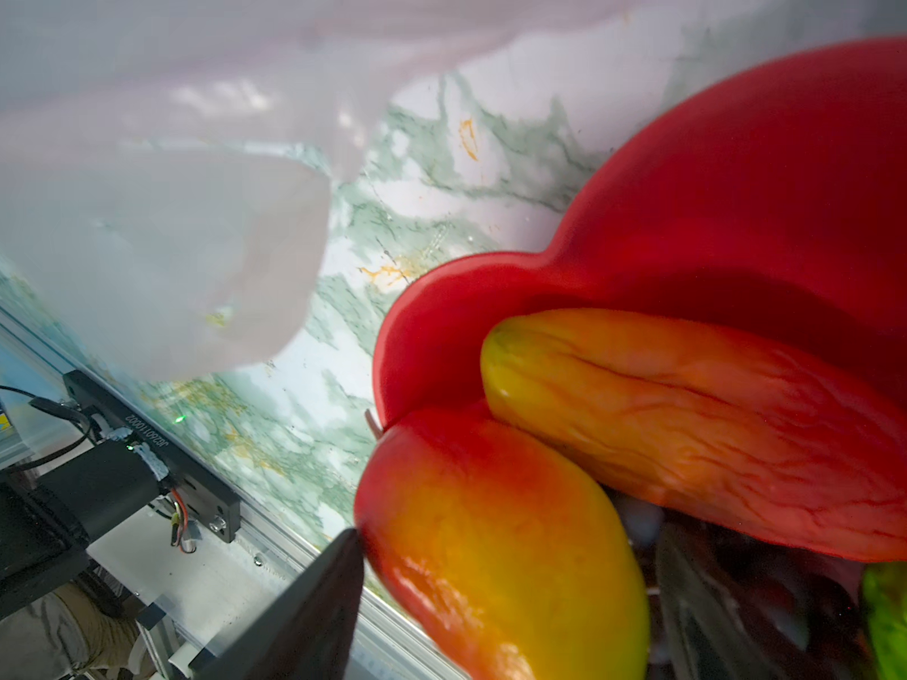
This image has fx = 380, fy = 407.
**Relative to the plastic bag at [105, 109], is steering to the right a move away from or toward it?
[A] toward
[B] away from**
[B] away from

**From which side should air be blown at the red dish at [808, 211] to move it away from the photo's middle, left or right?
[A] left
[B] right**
[A] left

